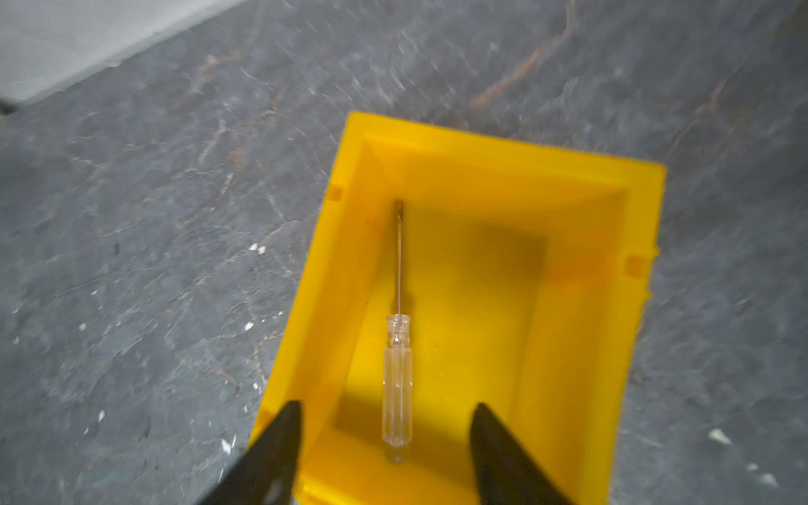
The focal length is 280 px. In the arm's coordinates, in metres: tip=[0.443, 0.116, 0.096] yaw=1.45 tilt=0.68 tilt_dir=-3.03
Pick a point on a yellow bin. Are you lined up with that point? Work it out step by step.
Yellow bin: at (501, 349)
Spot straight below the gripper: (422, 368)
Offset right in the image: about 0.046 m
Offset up in the image: about 0.011 m
Image right, in the arm's axes = (cos(yaw), sin(yaw)) = (cos(1.45), sin(1.45)) = (0.121, 0.993)
Image up, in the arm's axes = (-sin(yaw), cos(yaw)) = (-0.993, 0.121)
Move = offset right * image right + offset up * image up = 0.046 * (0.121, 0.993) + 0.011 * (-0.993, 0.121) = (-0.005, 0.047) m
New position = tip + move = (0.443, 0.116) + (-0.005, 0.047) = (0.438, 0.163) m
Length of the move = sqrt((-0.005)^2 + 0.047^2) = 0.047 m
Lined up (within 0.02 m)? 0.047 >= 0.02, so no
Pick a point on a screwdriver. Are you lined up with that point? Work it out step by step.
Screwdriver: at (397, 400)
Spot straight below the gripper: (422, 368)
Offset right in the image: about -0.015 m
Offset up in the image: about -0.017 m
Image right, in the arm's axes = (cos(yaw), sin(yaw)) = (cos(1.45), sin(1.45)) = (0.121, 0.993)
Image up, in the arm's axes = (-sin(yaw), cos(yaw)) = (-0.993, 0.121)
Move = offset right * image right + offset up * image up = -0.015 * (0.121, 0.993) + (-0.017) * (-0.993, 0.121) = (0.015, -0.017) m
New position = tip + move = (0.443, 0.116) + (0.015, -0.017) = (0.458, 0.099) m
Length of the move = sqrt(0.015^2 + (-0.017)^2) = 0.023 m
Lined up (within 0.02 m)? 0.023 >= 0.02, so no
